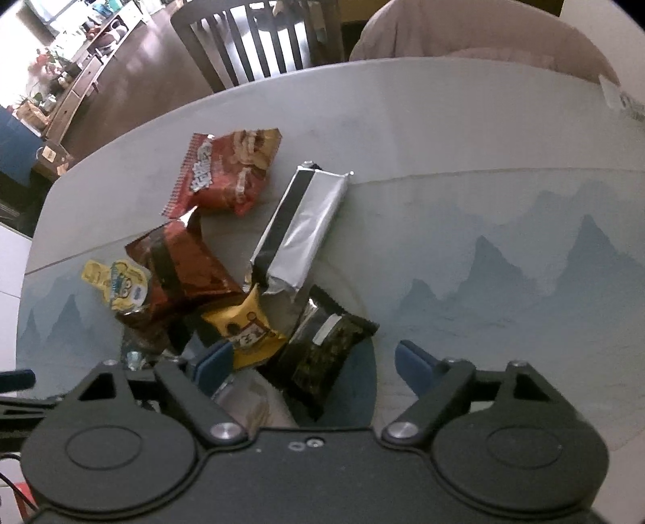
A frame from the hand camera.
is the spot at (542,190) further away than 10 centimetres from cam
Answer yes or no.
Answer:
Yes
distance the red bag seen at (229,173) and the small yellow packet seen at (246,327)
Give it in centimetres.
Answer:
13.6
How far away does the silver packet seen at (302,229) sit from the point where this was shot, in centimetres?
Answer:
23.6
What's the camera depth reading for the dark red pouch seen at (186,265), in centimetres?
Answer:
21.7
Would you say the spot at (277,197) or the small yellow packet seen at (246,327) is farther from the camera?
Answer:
spot at (277,197)
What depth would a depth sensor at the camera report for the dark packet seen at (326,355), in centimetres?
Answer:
20.2
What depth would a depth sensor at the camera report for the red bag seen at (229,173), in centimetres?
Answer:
25.0
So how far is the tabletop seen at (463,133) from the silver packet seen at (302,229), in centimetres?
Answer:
19.5
